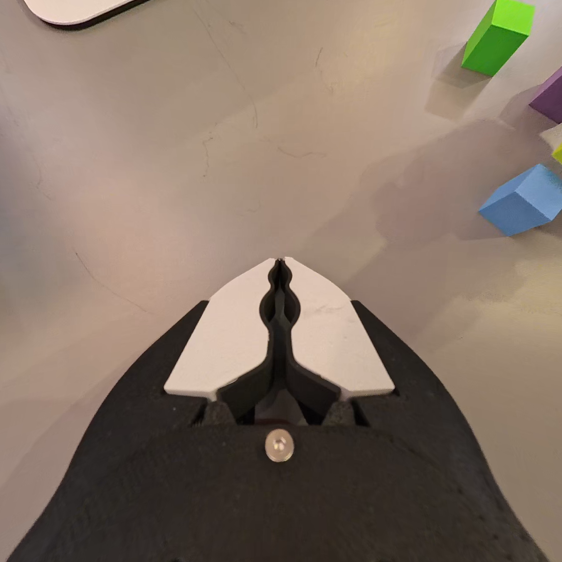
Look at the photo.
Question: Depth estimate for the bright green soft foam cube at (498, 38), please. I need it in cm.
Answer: From where the picture was taken, the bright green soft foam cube at (498, 38) is about 15.5 cm away.

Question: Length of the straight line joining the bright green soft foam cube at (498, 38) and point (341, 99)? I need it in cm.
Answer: Measured point to point, the bright green soft foam cube at (498, 38) and point (341, 99) are 10.5 cm apart.

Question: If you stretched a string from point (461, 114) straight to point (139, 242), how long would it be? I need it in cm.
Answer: The vector from point (461, 114) to point (139, 242) has a length of 23.7 cm.

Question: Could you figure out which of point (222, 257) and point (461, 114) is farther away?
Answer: When point (222, 257) and point (461, 114) are compared by camera distance, the farther is point (461, 114).

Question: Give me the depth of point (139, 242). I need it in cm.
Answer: The distance from the camera to point (139, 242) is 14.6 cm.

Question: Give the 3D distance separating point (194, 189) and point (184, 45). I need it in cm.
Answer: The actual distance between point (194, 189) and point (184, 45) is close to 11.4 cm.

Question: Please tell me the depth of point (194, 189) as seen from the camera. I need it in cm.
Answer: Measured from the camera, point (194, 189) is 15.3 cm away.

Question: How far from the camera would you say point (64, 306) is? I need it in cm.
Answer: In this image, the depth of point (64, 306) is roughly 13.7 cm.

